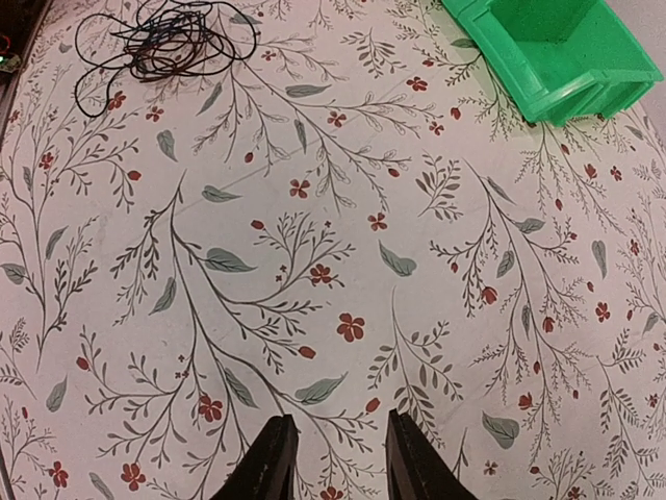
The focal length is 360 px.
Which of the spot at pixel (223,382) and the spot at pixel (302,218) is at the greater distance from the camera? the spot at pixel (302,218)
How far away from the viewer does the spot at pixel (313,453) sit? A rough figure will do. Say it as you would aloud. seven inches
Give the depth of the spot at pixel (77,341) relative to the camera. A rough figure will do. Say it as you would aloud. seven inches
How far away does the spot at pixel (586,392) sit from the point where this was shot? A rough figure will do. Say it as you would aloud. eight inches
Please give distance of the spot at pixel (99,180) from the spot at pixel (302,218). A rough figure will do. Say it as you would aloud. six inches
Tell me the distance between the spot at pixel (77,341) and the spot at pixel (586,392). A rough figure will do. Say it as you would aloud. fourteen inches
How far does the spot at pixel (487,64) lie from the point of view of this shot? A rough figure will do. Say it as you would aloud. eleven inches
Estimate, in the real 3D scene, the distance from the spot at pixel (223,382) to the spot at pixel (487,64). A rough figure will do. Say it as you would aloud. thirteen inches
